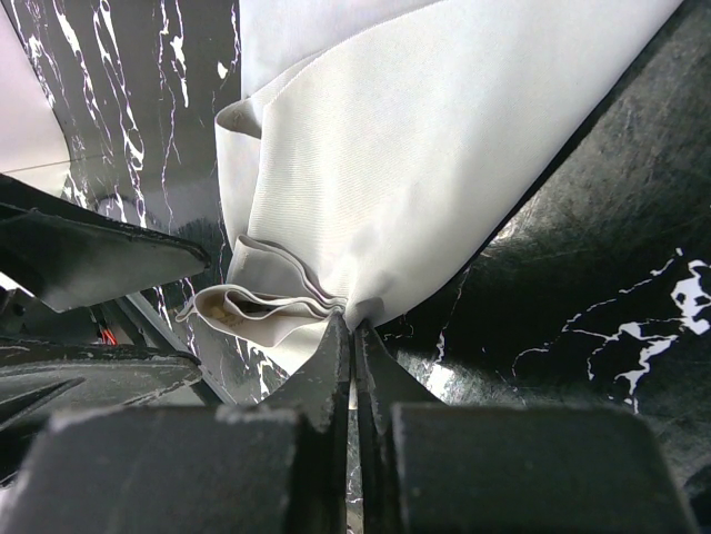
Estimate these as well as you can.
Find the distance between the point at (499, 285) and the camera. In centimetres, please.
10.8 cm
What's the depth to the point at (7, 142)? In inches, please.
12.0 in
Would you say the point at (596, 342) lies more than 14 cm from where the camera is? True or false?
false
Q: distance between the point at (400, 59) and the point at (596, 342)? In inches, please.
3.0 in
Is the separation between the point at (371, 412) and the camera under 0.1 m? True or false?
true
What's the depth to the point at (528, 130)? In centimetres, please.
8.5 cm
